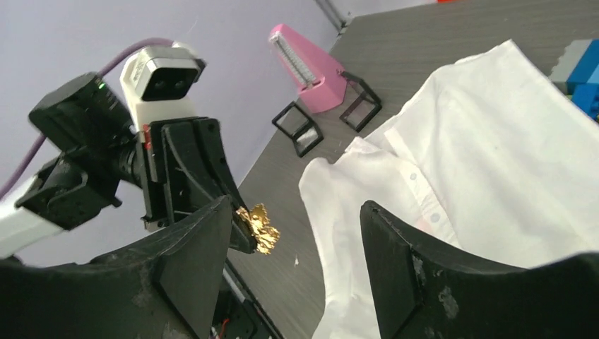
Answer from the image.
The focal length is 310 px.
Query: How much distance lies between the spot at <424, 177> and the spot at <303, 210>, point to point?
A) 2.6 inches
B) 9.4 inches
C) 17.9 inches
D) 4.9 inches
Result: B
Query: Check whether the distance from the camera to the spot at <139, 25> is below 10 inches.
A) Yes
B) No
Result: B
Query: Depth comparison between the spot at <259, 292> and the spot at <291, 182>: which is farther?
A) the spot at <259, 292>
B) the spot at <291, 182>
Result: B
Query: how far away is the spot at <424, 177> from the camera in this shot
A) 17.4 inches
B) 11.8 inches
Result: A
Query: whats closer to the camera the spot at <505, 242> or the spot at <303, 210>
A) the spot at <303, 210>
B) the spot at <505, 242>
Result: B
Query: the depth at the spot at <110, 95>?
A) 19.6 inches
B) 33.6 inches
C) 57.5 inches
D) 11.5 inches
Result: D
